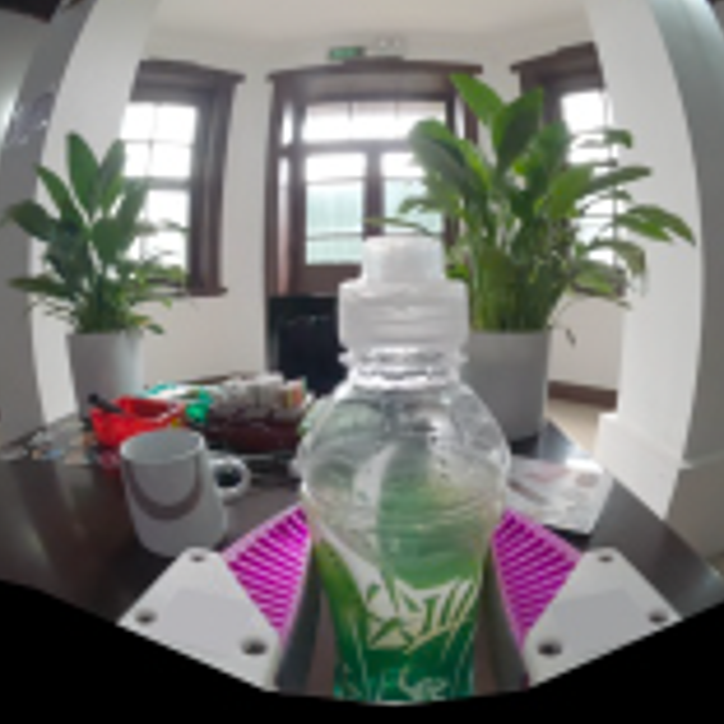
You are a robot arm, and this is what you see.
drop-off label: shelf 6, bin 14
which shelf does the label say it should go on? shelf 6
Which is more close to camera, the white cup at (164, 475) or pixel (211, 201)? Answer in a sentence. Looking at the white cup at (164, 475) and pixel (211, 201), the camera sits closer to the white cup at (164, 475).
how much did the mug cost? can't tell from a photo
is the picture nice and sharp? no, it's pretty blurry and lacking fine detail.
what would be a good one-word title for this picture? bottle
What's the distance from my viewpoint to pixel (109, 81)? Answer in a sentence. Measured from the camera, pixel (109, 81) is 108.0 cm away.
